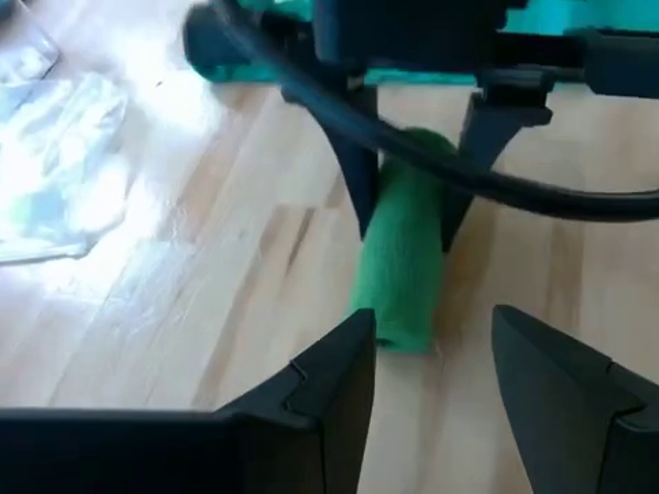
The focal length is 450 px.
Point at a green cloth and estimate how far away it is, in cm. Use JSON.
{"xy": [396, 288], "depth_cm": 18.9}
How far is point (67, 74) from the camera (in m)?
0.417
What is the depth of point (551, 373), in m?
0.073
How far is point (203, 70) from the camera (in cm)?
35.0
